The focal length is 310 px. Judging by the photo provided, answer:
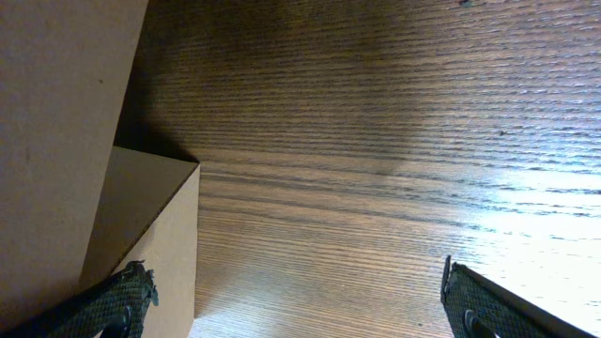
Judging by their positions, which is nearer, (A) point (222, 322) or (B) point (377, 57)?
(B) point (377, 57)

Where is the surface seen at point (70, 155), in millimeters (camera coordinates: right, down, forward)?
(-50, -3, 67)

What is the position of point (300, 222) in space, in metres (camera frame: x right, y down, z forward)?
(0.001, 0.027, 0.153)

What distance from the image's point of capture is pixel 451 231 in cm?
12.9

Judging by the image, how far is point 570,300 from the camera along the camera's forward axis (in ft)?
0.411

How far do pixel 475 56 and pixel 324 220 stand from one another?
0.297ft

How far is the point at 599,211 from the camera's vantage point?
0.356 feet

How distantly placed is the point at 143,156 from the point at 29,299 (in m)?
0.103

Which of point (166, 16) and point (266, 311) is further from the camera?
point (266, 311)

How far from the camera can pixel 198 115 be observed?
0.145 metres

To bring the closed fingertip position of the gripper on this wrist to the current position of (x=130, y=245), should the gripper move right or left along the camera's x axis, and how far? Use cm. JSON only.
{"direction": "left", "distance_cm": 5.6}

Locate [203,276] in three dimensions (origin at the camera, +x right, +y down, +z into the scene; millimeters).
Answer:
(-61, 70, 195)

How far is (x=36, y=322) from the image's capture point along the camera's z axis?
6.0 centimetres

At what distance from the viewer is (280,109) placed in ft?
0.429

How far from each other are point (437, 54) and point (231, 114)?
8.7 cm

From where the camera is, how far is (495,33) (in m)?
0.097

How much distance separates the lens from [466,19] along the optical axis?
0.320 ft

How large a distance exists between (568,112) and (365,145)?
0.067 m

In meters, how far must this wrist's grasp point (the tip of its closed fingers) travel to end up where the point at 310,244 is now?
0.062

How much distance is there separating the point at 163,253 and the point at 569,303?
0.173 m

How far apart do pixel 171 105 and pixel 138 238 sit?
0.070 meters

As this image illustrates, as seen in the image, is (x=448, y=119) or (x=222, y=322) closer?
(x=448, y=119)

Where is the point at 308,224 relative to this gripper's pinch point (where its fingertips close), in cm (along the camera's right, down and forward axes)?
(0.6, -0.7, 5.7)

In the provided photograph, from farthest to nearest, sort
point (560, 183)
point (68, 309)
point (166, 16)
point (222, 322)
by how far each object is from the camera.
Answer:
point (222, 322), point (166, 16), point (560, 183), point (68, 309)

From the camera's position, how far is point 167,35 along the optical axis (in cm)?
13.3

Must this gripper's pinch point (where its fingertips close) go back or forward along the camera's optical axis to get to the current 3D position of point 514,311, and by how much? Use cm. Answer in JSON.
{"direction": "back", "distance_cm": 3.0}

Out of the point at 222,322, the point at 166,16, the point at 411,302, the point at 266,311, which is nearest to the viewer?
the point at 166,16
